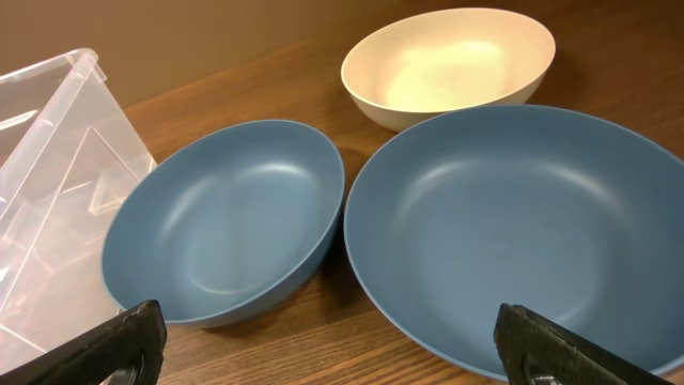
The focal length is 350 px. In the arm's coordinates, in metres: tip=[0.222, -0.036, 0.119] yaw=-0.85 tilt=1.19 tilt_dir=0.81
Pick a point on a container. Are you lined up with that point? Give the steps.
Container: pixel (77, 160)
Spot straight below the gripper: below the picture
Error right in the picture ≈ -0.229 m
Error up in the picture ≈ 0.168 m
Picture right, in the arm's axes = (cos(yaw), sin(yaw)) = (cos(-0.85), sin(-0.85)) = (0.660, -0.751)
Picture up, in the arm's axes = (-sin(yaw), cos(yaw)) = (0.751, 0.660)
Move = error right × picture right + error up × picture up = -0.229 × (0.660, -0.751) + 0.168 × (0.751, 0.660) = (-0.025, 0.283) m
Goal = tip + move = (0.222, -0.036) + (-0.025, 0.283) = (0.197, 0.247) m
Length of the move = √((-0.025)² + 0.283²) = 0.284 m
Lined up (within 0.02 m)? 0.284 ≥ 0.02, so no
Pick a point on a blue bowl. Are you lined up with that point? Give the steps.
Blue bowl: pixel (219, 236)
Spot straight below the gripper: below the picture
Error right in the picture ≈ -0.142 m
Error up in the picture ≈ 0.143 m
Picture right, in the arm's axes = (cos(yaw), sin(yaw)) = (cos(-0.85), sin(-0.85)) = (0.660, -0.751)
Picture up, in the arm's axes = (-sin(yaw), cos(yaw)) = (0.751, 0.660)
Move = error right × picture right + error up × picture up = -0.142 × (0.660, -0.751) + 0.143 × (0.751, 0.660) = (0.014, 0.201) m
Goal = tip + move = (0.222, -0.036) + (0.014, 0.201) = (0.236, 0.165) m
Length of the move = √(0.014² + 0.201²) = 0.201 m
Lined up (within 0.02 m)? 0.201 ≥ 0.02, so no
